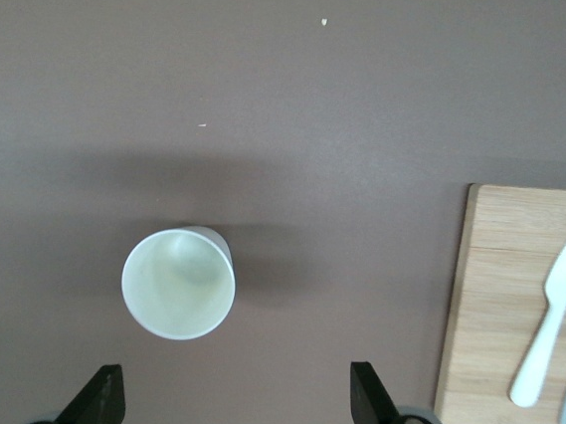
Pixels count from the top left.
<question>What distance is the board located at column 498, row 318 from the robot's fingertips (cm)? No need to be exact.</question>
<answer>27 cm.</answer>
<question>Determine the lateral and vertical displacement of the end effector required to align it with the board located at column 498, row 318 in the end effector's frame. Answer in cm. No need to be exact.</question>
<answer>Right by 22 cm / down by 4 cm.</answer>
